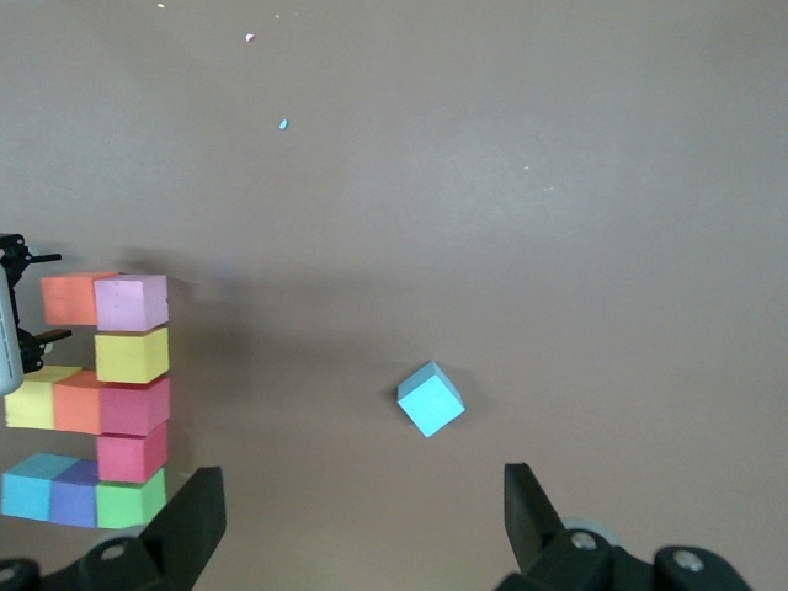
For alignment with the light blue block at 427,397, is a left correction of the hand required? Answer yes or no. No.
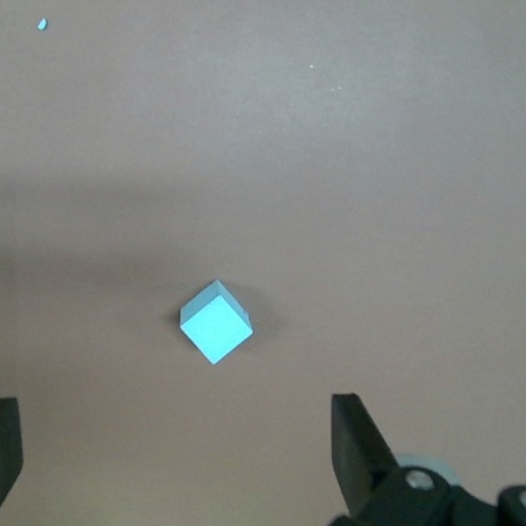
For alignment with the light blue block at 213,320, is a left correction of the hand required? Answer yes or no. No.
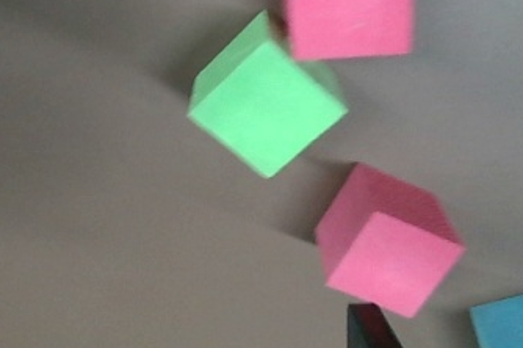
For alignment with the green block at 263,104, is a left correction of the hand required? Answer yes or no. No.
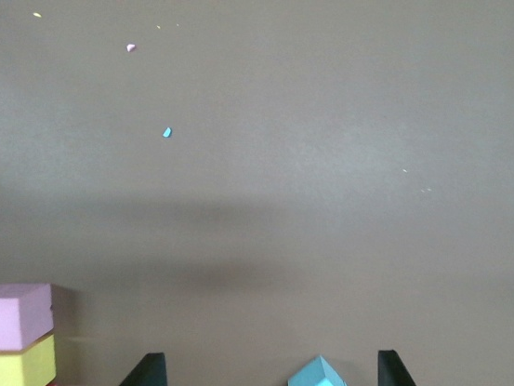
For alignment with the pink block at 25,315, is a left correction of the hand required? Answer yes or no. Yes.
